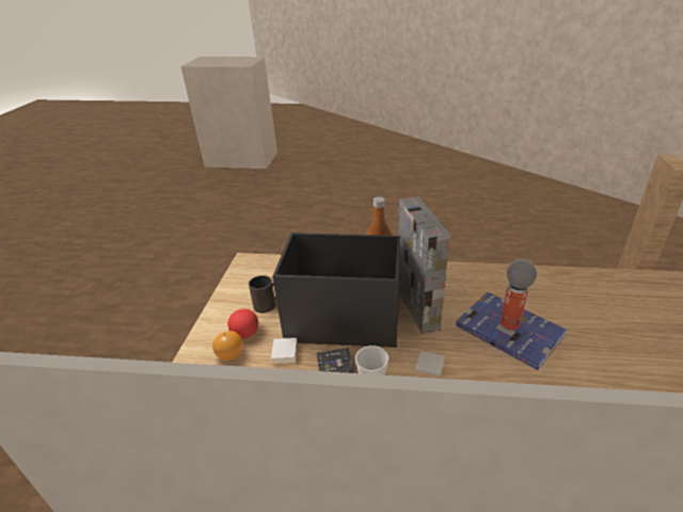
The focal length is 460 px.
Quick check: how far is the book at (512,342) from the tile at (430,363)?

about 22.3 cm

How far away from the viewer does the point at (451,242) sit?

about 284.1 cm

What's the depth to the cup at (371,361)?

about 110.2 cm

